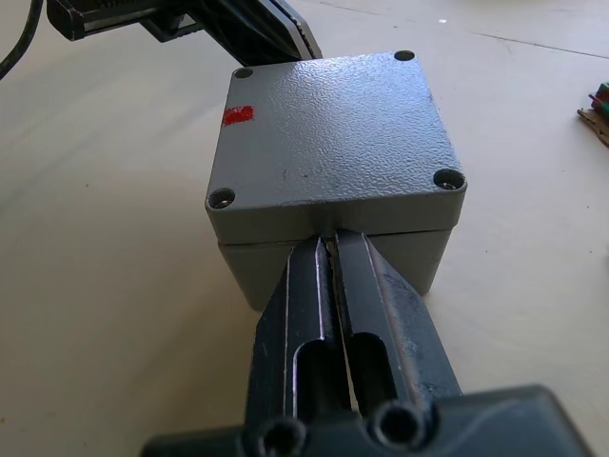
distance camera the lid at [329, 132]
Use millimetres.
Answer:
112
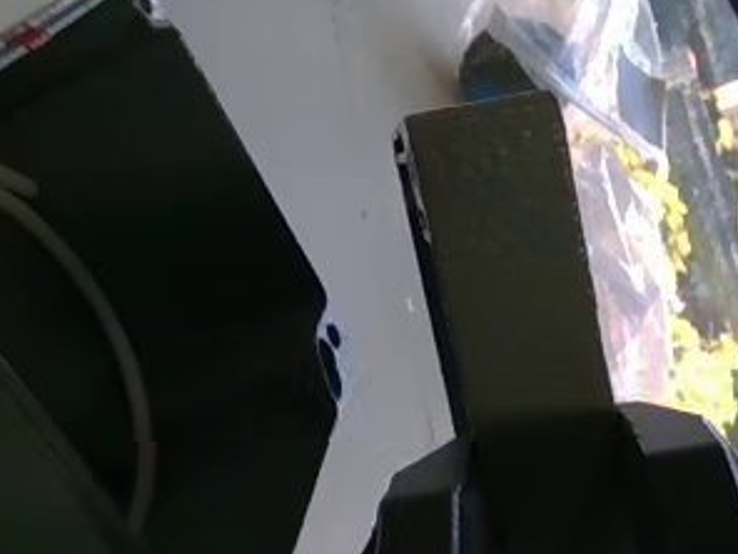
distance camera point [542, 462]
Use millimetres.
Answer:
93
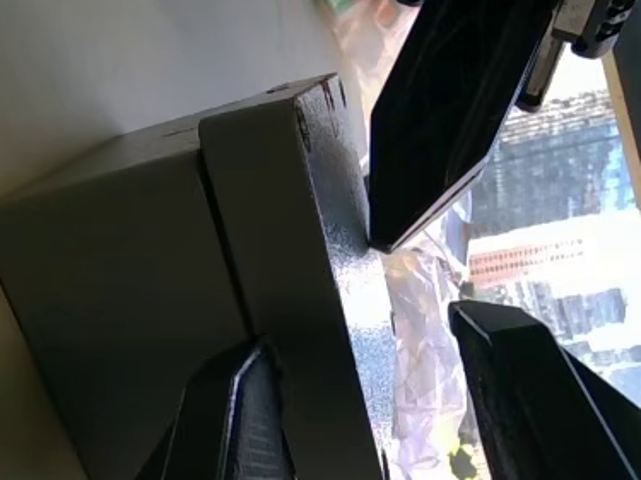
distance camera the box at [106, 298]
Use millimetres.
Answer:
102
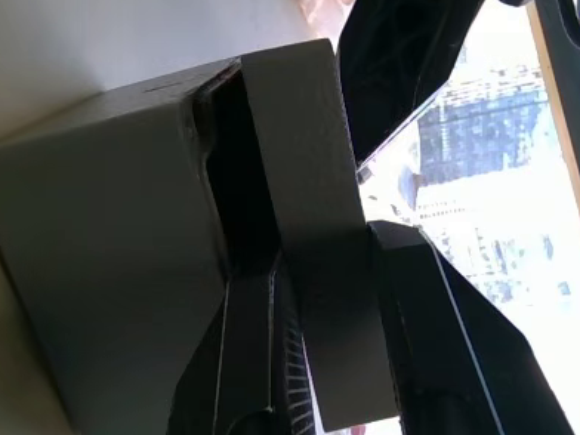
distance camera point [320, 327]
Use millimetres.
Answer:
103
